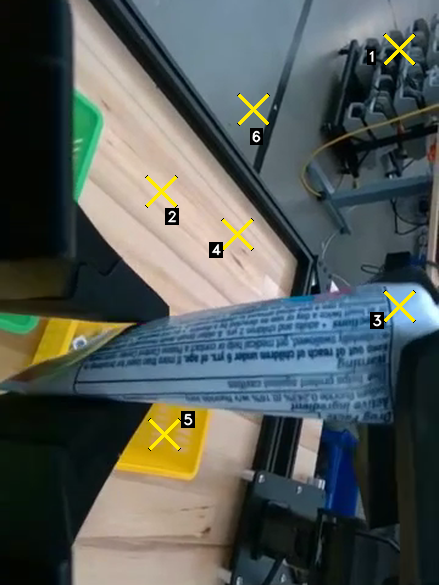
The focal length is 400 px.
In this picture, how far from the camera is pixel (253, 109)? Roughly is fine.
About 2.1 metres

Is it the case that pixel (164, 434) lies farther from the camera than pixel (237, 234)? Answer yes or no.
No

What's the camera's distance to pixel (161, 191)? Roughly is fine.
About 0.4 metres

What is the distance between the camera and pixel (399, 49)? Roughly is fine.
About 2.8 metres

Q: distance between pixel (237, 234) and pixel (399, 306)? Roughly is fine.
About 0.4 metres

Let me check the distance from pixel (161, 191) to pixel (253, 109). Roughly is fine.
About 2.0 metres

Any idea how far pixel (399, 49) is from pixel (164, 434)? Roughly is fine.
About 3.3 metres

